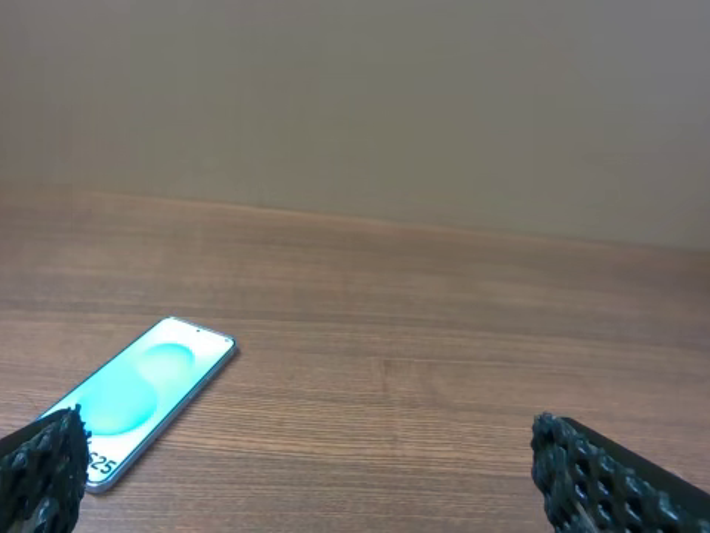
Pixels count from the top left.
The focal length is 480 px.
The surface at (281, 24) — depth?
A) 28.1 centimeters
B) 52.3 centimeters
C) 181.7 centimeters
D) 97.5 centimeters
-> B)
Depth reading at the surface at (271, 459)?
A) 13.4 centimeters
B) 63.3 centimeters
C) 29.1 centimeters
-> C)
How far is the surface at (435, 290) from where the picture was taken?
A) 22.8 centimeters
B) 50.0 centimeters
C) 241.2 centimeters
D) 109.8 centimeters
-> B)
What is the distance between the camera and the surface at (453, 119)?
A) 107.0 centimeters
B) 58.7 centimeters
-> B)
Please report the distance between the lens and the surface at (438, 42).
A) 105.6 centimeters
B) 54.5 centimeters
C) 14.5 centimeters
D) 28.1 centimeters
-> B)
